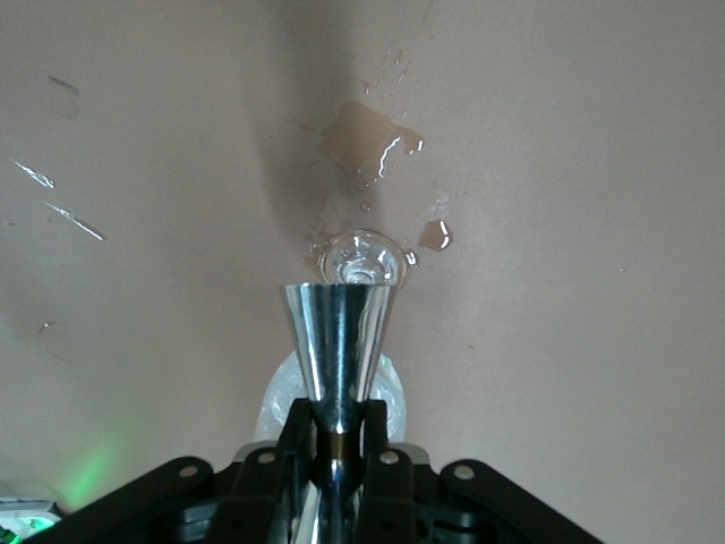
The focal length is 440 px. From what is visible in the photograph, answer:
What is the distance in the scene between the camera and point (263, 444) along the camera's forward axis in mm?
132

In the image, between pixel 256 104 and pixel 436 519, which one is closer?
pixel 436 519

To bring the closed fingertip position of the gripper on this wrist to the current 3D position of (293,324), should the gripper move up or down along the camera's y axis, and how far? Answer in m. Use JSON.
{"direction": "up", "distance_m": 0.047}

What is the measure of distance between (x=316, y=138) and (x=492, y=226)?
5.46 inches

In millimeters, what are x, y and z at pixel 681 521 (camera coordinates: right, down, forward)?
(358, 278, 496)

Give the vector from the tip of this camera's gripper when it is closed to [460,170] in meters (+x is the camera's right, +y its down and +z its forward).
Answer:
(0.074, -0.134, 0.134)

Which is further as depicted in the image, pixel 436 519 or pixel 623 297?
pixel 623 297

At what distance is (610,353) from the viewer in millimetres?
371

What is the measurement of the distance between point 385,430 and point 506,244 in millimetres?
223

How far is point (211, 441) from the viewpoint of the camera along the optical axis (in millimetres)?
515

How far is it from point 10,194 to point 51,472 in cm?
44.5

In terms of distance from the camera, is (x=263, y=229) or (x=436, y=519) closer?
(x=436, y=519)

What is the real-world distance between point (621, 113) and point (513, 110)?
0.06 meters

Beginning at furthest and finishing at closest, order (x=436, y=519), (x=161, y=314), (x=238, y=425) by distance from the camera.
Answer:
1. (x=238, y=425)
2. (x=161, y=314)
3. (x=436, y=519)

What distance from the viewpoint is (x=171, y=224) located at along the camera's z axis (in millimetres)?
349

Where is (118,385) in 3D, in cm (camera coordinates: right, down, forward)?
(-27.0, 11.9, 47.5)

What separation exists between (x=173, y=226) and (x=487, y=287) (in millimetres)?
255

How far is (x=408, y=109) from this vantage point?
0.915ft

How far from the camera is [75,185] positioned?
33.8 cm

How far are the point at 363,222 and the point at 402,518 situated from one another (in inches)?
10.14

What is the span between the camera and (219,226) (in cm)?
34.5

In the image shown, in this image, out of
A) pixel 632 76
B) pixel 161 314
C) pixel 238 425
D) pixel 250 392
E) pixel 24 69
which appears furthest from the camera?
pixel 238 425

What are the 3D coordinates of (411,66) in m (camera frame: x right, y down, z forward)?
(0.028, -0.127, 0.265)

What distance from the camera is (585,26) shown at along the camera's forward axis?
243 millimetres

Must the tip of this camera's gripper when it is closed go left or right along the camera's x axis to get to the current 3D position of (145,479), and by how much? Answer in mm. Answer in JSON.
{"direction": "left", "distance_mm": 44}

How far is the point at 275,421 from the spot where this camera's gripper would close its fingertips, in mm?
86

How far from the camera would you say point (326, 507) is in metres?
0.13
